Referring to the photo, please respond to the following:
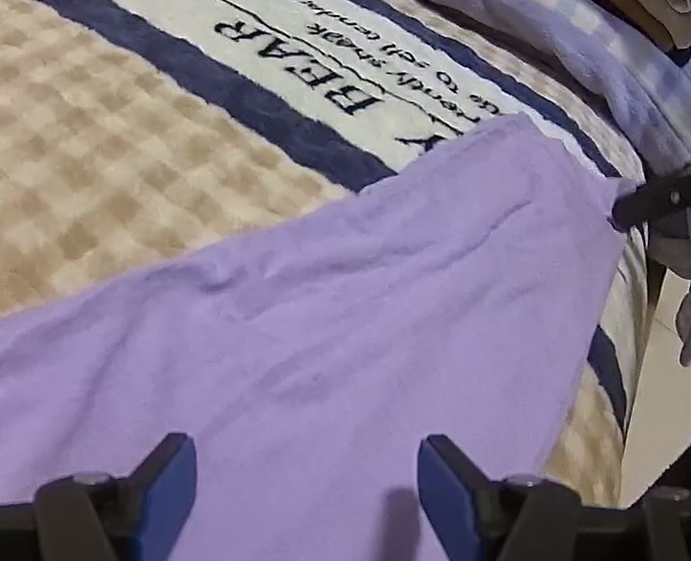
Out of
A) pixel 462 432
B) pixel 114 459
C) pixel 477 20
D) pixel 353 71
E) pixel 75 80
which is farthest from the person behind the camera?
pixel 477 20

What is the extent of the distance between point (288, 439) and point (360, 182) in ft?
0.464

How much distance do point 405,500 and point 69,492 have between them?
0.106 metres

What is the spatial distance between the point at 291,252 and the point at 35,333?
0.092m

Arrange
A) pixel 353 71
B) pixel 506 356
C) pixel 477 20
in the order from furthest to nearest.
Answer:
1. pixel 477 20
2. pixel 353 71
3. pixel 506 356

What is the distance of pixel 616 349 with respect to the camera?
0.301 m

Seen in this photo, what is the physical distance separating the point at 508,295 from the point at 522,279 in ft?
0.054

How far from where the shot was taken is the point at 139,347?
0.177 metres

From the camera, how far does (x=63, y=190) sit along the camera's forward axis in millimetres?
218

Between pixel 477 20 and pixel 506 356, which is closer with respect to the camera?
pixel 506 356

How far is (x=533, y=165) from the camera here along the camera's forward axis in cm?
34.1

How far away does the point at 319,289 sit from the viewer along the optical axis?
0.223 metres

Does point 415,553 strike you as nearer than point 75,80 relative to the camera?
Yes

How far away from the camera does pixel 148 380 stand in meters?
0.172

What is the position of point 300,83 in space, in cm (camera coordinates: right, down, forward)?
(-2.2, -9.9, 32.7)

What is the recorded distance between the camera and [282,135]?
0.957ft

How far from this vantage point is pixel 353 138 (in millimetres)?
310

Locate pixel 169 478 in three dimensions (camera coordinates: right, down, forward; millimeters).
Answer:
(-33, 38, 121)

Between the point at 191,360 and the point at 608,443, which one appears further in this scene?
the point at 608,443

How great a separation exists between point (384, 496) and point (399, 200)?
0.134 metres

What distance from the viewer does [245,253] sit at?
0.713 feet

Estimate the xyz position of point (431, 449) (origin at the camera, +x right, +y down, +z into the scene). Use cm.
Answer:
(1.8, 3.6, 13.9)

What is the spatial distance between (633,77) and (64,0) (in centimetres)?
40.7
